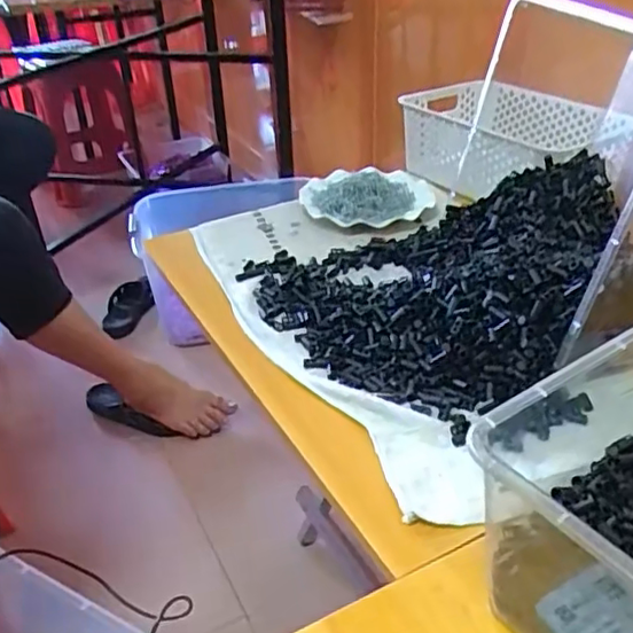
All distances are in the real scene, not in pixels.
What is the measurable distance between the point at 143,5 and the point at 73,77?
0.351m

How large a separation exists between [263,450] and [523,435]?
757 millimetres

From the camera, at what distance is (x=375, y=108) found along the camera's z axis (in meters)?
1.895

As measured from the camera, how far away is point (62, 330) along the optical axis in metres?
1.122

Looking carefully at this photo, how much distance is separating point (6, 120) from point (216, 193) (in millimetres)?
455

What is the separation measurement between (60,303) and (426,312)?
2.298 ft

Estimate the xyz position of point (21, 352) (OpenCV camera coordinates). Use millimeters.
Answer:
(-704, 86, 1583)

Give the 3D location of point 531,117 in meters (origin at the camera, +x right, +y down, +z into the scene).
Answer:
(0.323, -0.298, 0.996)

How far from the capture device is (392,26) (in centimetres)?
205.9

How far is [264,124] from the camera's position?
2.179 metres

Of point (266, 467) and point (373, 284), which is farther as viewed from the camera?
point (266, 467)

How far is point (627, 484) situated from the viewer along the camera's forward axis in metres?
0.440

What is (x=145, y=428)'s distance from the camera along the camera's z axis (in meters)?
1.243

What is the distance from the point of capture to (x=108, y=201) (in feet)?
6.137

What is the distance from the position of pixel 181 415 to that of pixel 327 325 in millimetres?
646

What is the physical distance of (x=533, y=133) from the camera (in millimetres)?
995

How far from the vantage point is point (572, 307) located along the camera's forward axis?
0.579 m

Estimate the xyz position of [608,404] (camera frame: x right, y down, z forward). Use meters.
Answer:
(0.258, 0.077, 0.586)

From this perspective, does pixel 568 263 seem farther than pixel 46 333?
No

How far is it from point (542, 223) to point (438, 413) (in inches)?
10.88

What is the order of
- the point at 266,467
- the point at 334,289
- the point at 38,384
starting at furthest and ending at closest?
the point at 38,384 > the point at 266,467 > the point at 334,289

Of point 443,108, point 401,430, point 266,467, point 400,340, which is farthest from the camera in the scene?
point 266,467

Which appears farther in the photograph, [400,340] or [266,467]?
[266,467]
